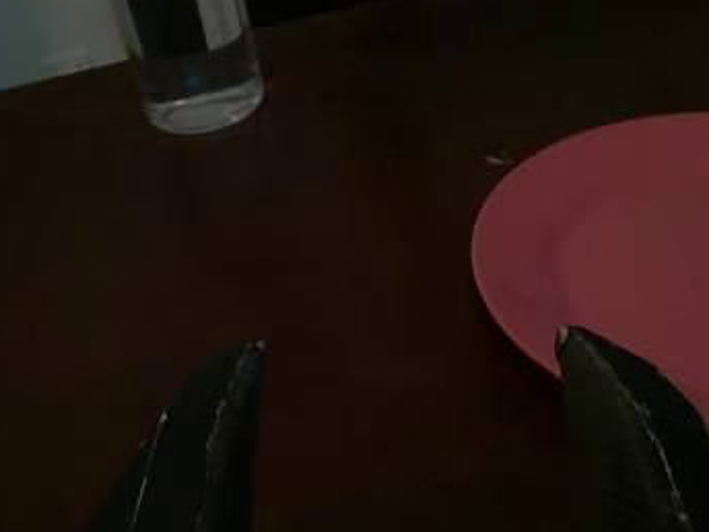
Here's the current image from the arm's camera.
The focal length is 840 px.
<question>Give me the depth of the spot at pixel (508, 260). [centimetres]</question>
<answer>around 34 cm</answer>
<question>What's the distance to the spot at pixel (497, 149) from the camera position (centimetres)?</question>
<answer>around 44 cm</answer>
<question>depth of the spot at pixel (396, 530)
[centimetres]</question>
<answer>around 27 cm</answer>
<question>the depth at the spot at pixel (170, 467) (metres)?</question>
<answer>around 0.08 m</answer>
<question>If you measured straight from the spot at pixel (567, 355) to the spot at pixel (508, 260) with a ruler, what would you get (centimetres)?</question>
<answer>around 23 cm</answer>
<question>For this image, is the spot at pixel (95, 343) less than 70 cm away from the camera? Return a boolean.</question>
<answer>true</answer>
